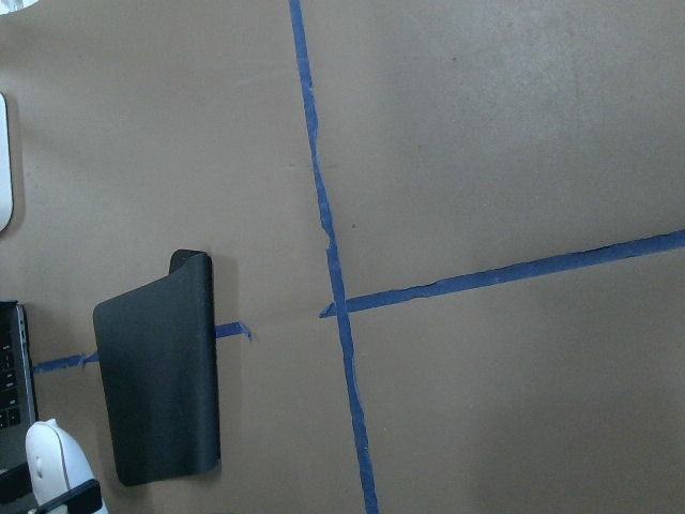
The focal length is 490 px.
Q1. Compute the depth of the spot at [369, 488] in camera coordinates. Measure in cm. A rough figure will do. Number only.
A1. 35

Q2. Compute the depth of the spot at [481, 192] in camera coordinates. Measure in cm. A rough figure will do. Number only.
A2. 33

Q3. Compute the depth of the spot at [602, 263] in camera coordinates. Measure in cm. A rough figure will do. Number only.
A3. 30

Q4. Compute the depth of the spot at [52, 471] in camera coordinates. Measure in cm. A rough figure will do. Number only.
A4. 36

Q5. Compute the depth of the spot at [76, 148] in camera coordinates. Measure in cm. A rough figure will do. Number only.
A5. 50

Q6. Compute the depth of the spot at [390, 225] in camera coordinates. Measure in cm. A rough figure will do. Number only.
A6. 36

